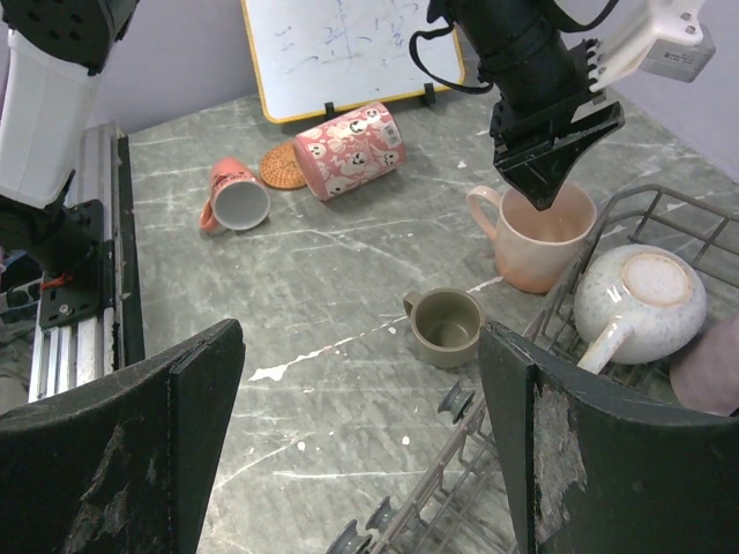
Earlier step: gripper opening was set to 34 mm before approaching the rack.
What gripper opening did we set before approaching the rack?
34 mm
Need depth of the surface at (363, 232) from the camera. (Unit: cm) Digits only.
55.2
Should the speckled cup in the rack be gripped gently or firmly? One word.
Gently
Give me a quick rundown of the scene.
Several mugs and cups sit on a grey-green marbled table, some upright and some on their sides, with a wire rack at the right holding more. A whiteboard with writing stands at the back. Black and white robot arm parts reach in from the top, and dark gripper fingers fill the bottom corners.
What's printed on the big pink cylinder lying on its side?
White skull-like shapes
